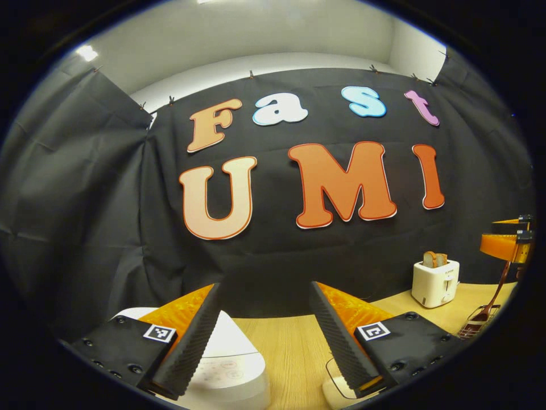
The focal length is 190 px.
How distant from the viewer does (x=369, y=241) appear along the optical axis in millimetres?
549

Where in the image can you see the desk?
(292, 353)

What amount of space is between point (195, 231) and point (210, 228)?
69mm

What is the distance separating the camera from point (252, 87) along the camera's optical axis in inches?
31.36

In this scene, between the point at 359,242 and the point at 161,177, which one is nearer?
the point at 359,242

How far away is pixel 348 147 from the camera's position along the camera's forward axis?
1.942 ft

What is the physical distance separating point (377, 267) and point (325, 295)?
559mm

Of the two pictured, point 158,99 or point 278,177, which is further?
point 158,99

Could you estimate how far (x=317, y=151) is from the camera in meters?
0.59

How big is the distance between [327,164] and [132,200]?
2.865ft

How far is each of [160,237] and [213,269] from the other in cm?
31.7

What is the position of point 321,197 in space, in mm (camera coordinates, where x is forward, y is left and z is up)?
(570, -155, 28)

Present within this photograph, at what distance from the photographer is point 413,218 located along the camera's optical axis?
502 millimetres

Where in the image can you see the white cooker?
(229,364)

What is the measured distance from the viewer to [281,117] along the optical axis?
68.4cm

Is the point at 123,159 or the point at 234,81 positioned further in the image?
the point at 234,81

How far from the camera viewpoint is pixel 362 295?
55.4 cm

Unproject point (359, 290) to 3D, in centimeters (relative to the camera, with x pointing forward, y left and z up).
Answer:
(55.4, -32.8, -35.8)

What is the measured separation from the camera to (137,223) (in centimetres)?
67.3
